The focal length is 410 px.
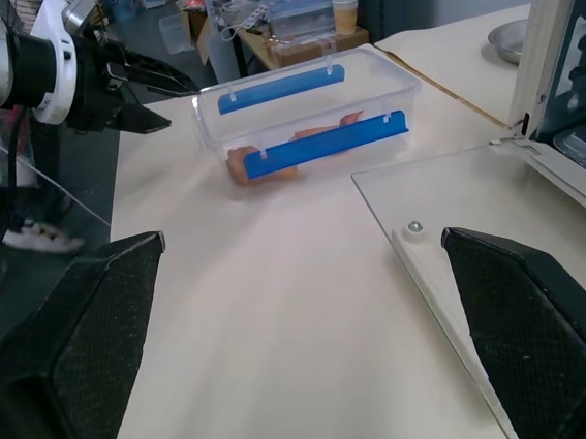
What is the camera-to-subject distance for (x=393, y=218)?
32.6cm

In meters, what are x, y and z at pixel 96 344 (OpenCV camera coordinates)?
(-0.031, 0.020, 0.064)

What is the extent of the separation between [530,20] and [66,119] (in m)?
0.34

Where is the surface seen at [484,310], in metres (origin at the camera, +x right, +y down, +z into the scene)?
(0.040, 0.019, 0.085)

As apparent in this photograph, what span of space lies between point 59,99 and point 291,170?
20.1cm

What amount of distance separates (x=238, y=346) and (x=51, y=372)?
0.21 metres

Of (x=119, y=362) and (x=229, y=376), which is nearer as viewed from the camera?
(x=119, y=362)

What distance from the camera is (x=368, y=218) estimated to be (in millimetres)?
333

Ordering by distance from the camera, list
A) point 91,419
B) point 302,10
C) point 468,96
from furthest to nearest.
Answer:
point 302,10, point 468,96, point 91,419

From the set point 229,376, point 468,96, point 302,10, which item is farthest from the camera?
point 302,10

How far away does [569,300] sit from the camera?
0.214ft

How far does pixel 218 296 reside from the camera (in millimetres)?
294

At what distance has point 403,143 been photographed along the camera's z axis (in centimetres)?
41.0

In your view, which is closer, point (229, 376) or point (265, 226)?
point (229, 376)

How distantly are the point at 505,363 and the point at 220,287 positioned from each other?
244 mm

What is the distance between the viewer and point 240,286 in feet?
0.98

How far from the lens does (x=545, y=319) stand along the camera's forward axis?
0.219 ft

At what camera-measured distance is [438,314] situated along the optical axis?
9.73 inches

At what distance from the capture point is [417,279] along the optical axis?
0.882ft

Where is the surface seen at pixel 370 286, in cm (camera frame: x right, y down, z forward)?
(5.2, 4.5, 27.5)

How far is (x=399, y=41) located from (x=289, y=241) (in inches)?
17.05

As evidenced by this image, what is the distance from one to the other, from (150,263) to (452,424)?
0.590 feet
